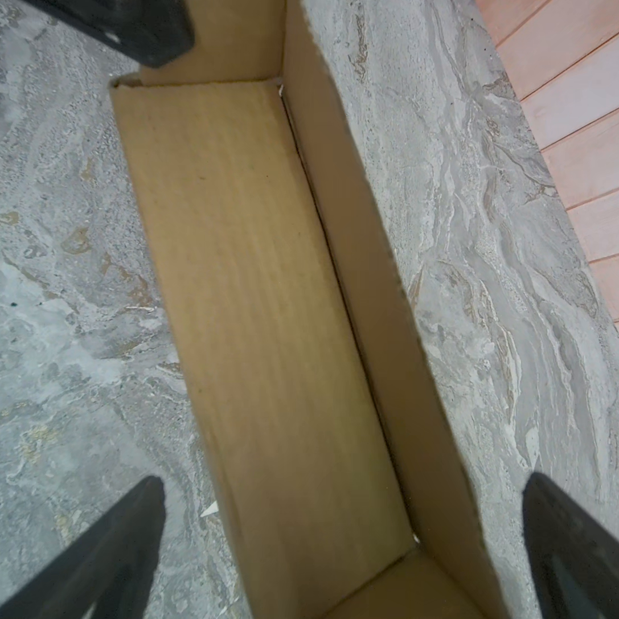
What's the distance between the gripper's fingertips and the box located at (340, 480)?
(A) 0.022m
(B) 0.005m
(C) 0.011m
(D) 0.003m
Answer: A
